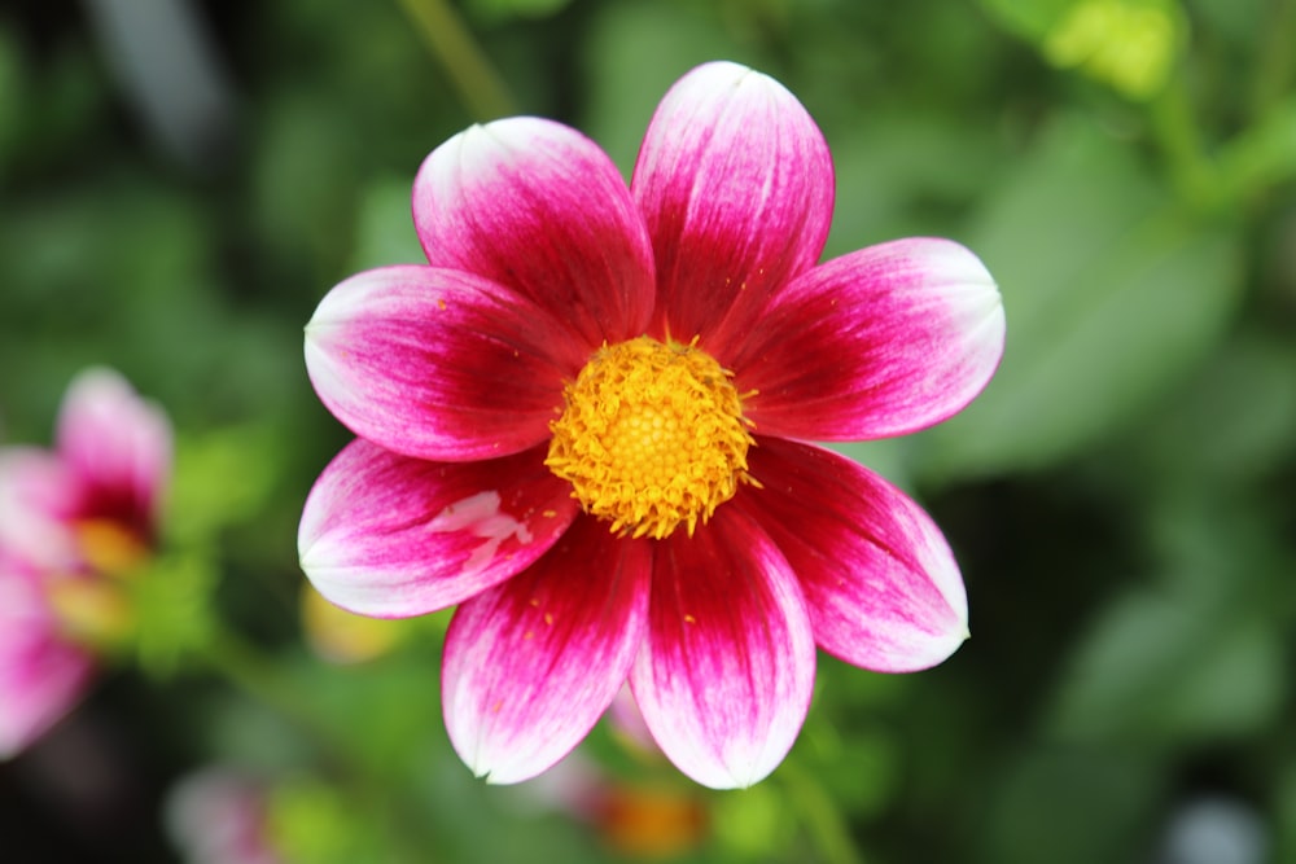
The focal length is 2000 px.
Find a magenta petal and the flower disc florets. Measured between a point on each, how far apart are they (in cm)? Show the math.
Magenta petal: at (730, 200), depth ≈ 20.7 cm
Flower disc florets: at (651, 437), depth ≈ 21.9 cm
Difference in the image plane ≈ 2.6 cm
Depth difference = 21.9 - 20.7 = 1.2 cm
Distance = √(difference in the image plane² + depth difference²) = √(2.6² + 1.2²) = 2.9 cm
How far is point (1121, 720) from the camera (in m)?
0.298
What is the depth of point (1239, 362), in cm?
30.4
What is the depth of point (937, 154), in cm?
32.2
